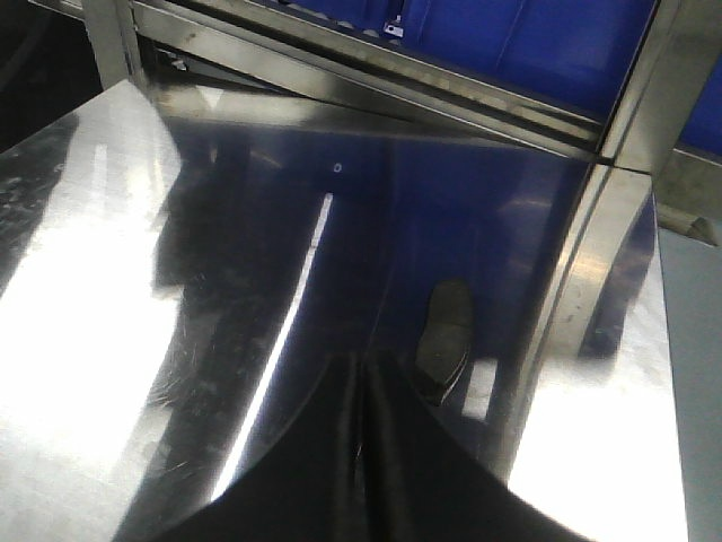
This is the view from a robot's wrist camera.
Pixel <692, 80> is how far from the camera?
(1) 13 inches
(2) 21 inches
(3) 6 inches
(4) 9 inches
2
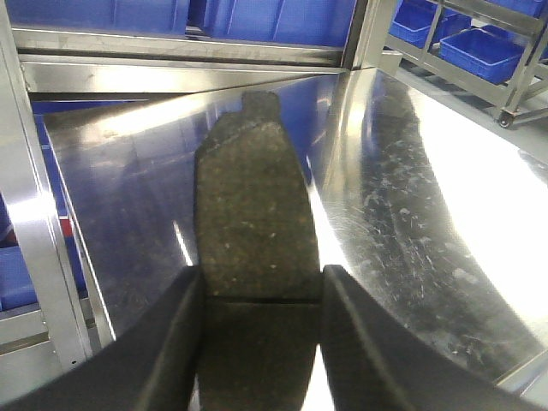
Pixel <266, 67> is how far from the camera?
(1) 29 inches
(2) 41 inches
1
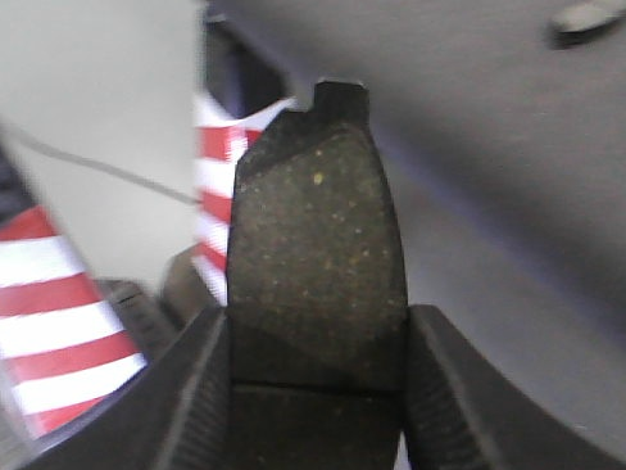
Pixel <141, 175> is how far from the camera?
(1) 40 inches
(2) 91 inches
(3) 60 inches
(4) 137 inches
3
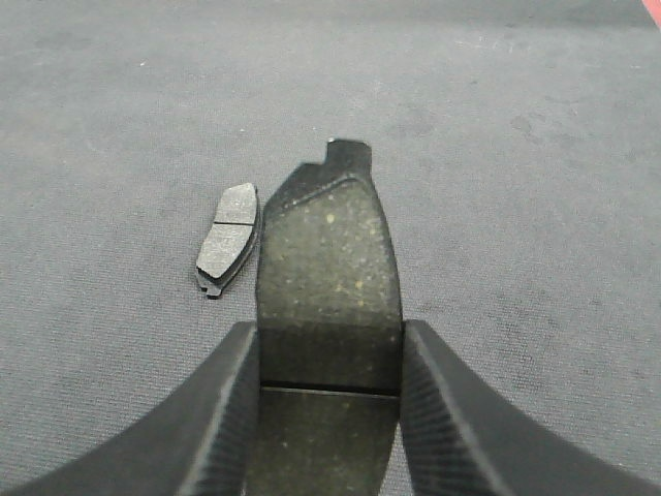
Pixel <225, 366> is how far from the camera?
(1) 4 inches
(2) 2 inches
1
